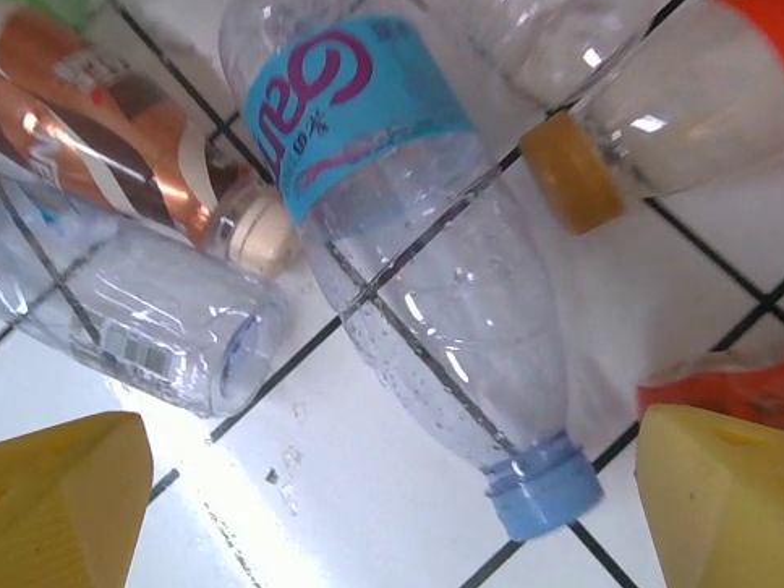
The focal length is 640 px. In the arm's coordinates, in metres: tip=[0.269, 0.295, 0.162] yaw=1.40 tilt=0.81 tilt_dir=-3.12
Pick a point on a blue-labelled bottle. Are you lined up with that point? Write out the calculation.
Blue-labelled bottle: pixel (379, 217)
Spot straight below the gripper: (460, 431)
Gap right in the image ≈ -0.019 m
Gap up in the image ≈ 0.062 m
Image right, in the arm's axes = (cos(yaw), sin(yaw)) = (cos(1.40), sin(1.40)) = (0.170, 0.985)
Image up, in the arm's axes = (-sin(yaw), cos(yaw)) = (-0.985, 0.170)
Move = gap right · image right + gap up · image up = -0.019 · (0.170, 0.985) + 0.062 · (-0.985, 0.170) = (-0.064, -0.008) m
New position = tip + move = (0.269, 0.295) + (-0.064, -0.008) = (0.205, 0.287) m
Distance to move = √((-0.064)² + (-0.008)²) = 0.064 m
Lined up (within 0.02 m)? 0.064 ≥ 0.02, so no
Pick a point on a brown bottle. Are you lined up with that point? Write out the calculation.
Brown bottle: pixel (72, 120)
Spot straight below the gripper: (460, 431)
Gap right in the image ≈ -0.136 m
Gap up in the image ≈ 0.111 m
Image right, in the arm's axes = (cos(yaw), sin(yaw)) = (cos(1.40), sin(1.40)) = (0.170, 0.985)
Image up, in the arm's axes = (-sin(yaw), cos(yaw)) = (-0.985, 0.170)
Move = gap right · image right + gap up · image up = -0.136 · (0.170, 0.985) + 0.111 · (-0.985, 0.170) = (-0.132, -0.115) m
New position = tip + move = (0.269, 0.295) + (-0.132, -0.115) = (0.137, 0.180) m
Distance to move = √((-0.132)² + (-0.115)²) = 0.175 m
Lined up (within 0.02 m)? 0.175 ≥ 0.02, so no
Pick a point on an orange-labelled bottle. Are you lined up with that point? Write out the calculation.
Orange-labelled bottle: pixel (720, 88)
Spot straight below the gripper: (460, 431)
Gap right in the image ≈ 0.086 m
Gap up in the image ≈ 0.097 m
Image right, in the arm's axes = (cos(yaw), sin(yaw)) = (cos(1.40), sin(1.40)) = (0.170, 0.985)
Image up, in the arm's axes = (-sin(yaw), cos(yaw)) = (-0.985, 0.170)
Move = gap right · image right + gap up · image up = 0.086 · (0.170, 0.985) + 0.097 · (-0.985, 0.170) = (-0.081, 0.101) m
New position = tip + move = (0.269, 0.295) + (-0.081, 0.101) = (0.188, 0.396) m
Distance to move = √((-0.081)² + 0.101²) = 0.129 m
Lined up (within 0.02 m)? 0.129 ≥ 0.02, so no
